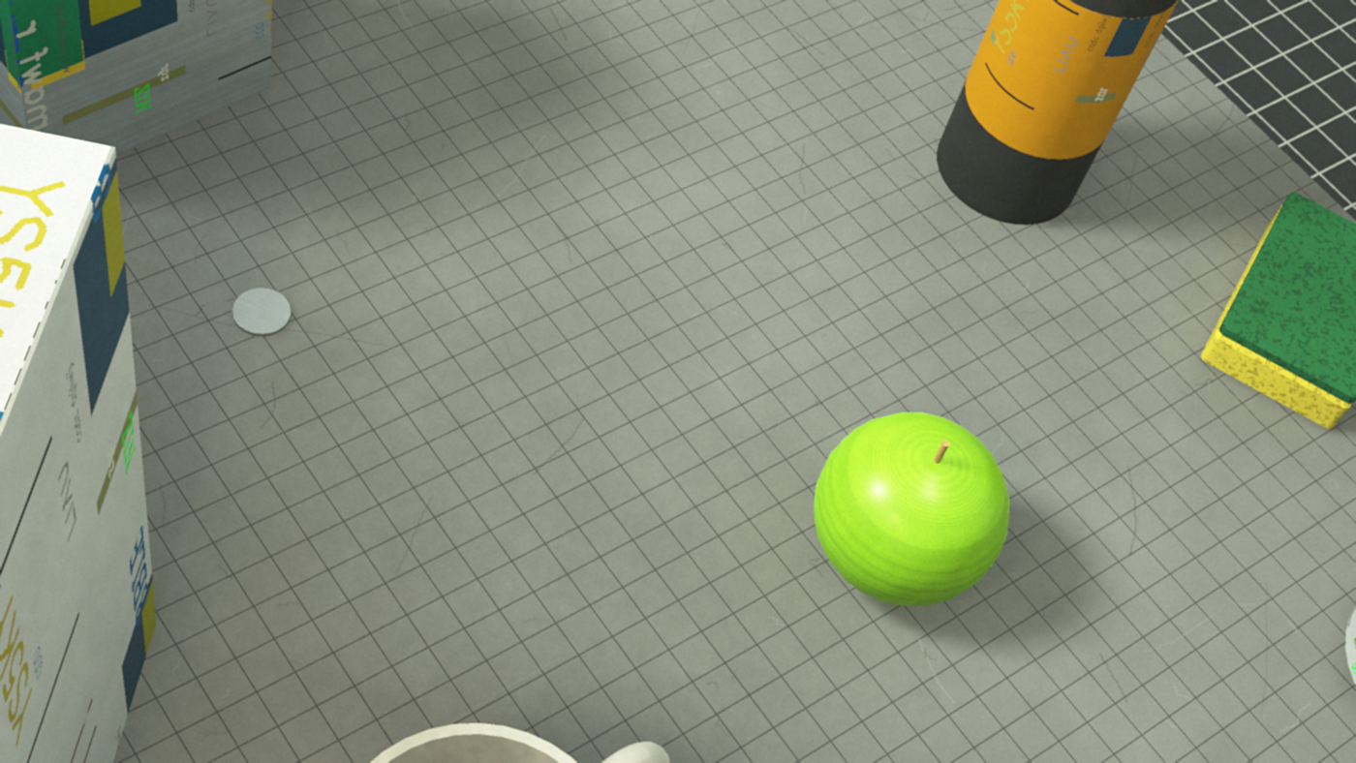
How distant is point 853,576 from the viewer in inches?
24.73

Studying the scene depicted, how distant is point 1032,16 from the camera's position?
0.694 meters

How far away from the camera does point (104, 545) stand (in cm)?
49.5

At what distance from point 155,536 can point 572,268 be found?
18.7 cm

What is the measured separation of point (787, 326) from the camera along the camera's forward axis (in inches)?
28.23

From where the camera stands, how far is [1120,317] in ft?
2.461

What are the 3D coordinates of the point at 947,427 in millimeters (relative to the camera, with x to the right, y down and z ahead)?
(90, 15, 631)

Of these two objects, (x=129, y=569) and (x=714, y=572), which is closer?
(x=129, y=569)

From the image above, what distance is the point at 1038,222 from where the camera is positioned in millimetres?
771

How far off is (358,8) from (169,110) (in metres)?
0.102

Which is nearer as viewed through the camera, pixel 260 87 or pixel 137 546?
pixel 137 546

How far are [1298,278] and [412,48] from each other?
1.193 feet

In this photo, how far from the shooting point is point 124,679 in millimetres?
563

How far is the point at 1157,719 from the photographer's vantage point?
64.6 centimetres

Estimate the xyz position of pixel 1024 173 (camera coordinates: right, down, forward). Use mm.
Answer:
(136, -82, 745)

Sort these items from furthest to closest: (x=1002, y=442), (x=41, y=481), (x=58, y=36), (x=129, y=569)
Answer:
(x=1002, y=442) > (x=58, y=36) > (x=129, y=569) > (x=41, y=481)

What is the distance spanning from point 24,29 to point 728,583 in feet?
0.980
